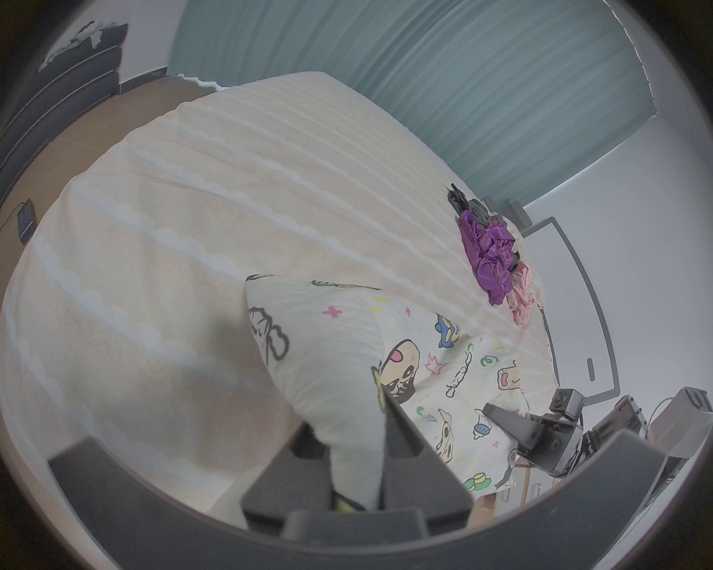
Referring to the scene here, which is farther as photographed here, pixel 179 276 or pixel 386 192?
pixel 386 192

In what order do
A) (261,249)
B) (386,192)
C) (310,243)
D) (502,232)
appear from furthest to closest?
1. (502,232)
2. (386,192)
3. (310,243)
4. (261,249)

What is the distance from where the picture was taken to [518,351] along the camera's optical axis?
0.458m

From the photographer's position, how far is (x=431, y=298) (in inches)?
11.10

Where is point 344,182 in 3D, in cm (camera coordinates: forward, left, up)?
(28.0, 1.8, 16.0)

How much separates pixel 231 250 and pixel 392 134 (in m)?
0.756

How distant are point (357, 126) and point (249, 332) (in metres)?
0.581

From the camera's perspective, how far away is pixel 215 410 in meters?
0.094

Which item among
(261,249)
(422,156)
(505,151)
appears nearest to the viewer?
(261,249)

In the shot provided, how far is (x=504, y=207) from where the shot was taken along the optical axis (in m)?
1.574

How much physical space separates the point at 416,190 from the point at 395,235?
0.230 metres

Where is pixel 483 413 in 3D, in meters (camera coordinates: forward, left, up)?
(0.130, -0.112, -0.113)

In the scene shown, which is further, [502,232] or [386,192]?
[502,232]

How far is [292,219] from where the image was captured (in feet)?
0.647

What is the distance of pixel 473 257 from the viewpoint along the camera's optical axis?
1.478 ft

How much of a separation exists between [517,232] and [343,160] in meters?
1.529

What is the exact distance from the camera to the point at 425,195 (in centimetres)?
46.5

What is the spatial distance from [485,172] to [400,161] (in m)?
1.393

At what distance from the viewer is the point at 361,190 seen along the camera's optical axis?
297mm

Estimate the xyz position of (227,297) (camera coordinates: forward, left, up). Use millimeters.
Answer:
(131, 98, -9)

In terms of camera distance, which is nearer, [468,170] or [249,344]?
[249,344]

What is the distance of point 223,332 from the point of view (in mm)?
120

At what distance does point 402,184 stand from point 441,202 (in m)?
0.197
